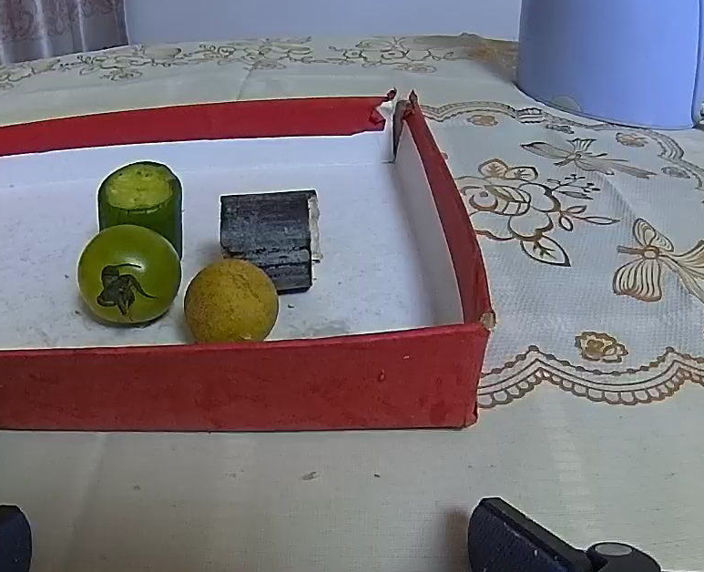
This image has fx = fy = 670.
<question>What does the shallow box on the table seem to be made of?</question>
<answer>It seems to be made of cardboard, with torn edges at one corner.</answer>
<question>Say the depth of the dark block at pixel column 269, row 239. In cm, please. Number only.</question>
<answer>22.0</answer>
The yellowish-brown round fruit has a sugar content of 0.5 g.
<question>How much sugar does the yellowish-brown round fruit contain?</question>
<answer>0.5 g</answer>
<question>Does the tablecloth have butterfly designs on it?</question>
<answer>Yes, it does.</answer>
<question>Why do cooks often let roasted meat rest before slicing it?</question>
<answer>Resting helps the meat hold on to its juices when it is cut.</answer>
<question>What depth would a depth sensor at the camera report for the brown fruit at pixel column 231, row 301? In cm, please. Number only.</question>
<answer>20.0</answer>
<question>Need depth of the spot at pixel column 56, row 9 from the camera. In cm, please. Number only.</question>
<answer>116.2</answer>
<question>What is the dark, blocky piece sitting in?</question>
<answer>It is sitting in the shallow red box with the white inside.</answer>
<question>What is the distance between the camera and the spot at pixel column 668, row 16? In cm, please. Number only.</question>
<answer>40.2</answer>
